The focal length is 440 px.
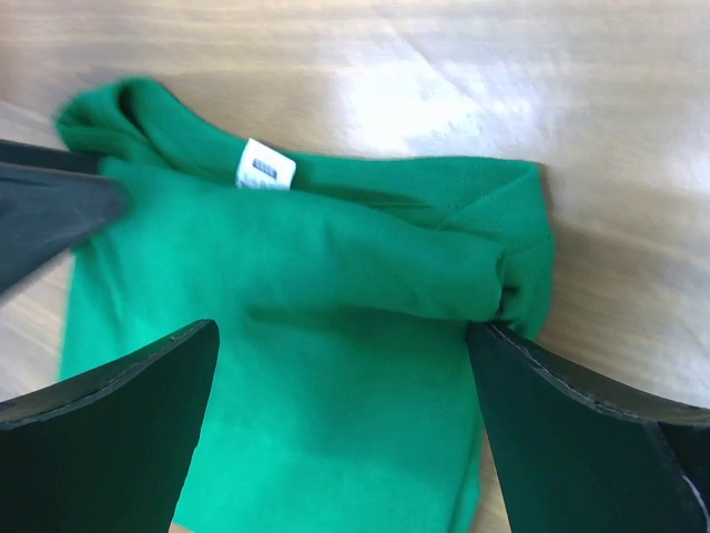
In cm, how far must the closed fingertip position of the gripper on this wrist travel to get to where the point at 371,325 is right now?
1.1

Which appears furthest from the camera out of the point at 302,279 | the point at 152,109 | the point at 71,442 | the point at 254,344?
the point at 152,109

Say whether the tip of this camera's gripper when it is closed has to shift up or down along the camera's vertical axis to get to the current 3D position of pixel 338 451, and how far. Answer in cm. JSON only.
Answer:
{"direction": "down", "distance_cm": 5.1}

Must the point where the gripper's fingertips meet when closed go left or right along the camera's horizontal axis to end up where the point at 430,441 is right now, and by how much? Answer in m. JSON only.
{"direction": "right", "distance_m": 0.032}

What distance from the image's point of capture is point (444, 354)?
0.15 meters

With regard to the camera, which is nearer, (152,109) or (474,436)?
(474,436)

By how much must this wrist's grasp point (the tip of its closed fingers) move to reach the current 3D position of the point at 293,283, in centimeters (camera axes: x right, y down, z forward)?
(-1.7, -1.4, 0.5)

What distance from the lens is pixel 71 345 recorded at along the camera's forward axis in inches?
9.68

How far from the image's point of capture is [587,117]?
0.400ft

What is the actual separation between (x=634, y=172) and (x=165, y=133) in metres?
0.18

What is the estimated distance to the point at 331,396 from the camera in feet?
0.54

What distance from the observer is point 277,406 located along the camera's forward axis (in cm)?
17.5

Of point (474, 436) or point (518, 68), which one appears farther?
point (474, 436)

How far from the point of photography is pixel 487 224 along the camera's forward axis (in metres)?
0.13

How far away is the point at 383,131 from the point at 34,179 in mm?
113

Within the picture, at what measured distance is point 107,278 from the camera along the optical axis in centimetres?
21.4

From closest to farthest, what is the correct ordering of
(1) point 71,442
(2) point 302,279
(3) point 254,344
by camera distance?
(1) point 71,442 → (2) point 302,279 → (3) point 254,344

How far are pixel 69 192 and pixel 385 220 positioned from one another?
10.3 cm

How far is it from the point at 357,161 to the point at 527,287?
0.07 m

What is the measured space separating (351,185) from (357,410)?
0.08 metres

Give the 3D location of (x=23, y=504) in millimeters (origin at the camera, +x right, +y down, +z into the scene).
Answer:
(-50, 35, 65)

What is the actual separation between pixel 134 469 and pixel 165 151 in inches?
5.86

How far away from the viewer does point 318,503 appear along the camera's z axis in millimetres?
179

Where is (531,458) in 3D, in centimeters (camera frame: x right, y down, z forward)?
(3.9, 4.2, 9.6)

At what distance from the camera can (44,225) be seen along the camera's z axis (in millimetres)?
140

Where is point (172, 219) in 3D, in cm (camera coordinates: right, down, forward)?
(-7.4, -2.0, 17.6)
